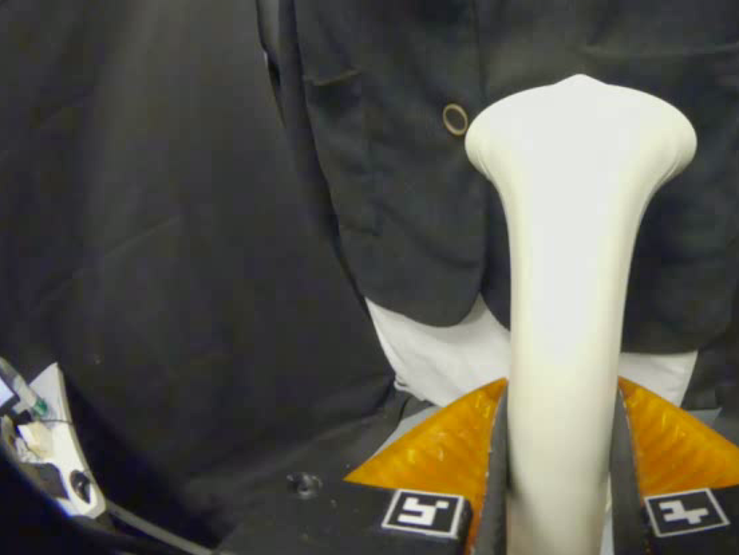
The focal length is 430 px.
I wonder if the cream-white garment steamer at 564,286 is further away from the camera than the dark jacket at 581,2. (yes/no) Answer: no
Need depth of the spot at pixel 362,54 from the camera. Report lengths in centimeters. No need to be exact. Answer: 28 centimetres
Quick one: depth of the spot at pixel 263,114? Report lengths in centimeters. No need to be exact. Answer: 91 centimetres
Please give distance of the spot at pixel 263,114 from the dark jacket at 581,2. Report lengths in centimeters. No need to be exact. Answer: 86 centimetres
From the viewpoint of this shot, is the spot at pixel 584,296 under 5.1 centimetres away? (yes/no) Answer: no
The spot at pixel 379,207 is how far from the camera? Report lengths in centimeters. No need to be exact. Answer: 35 centimetres
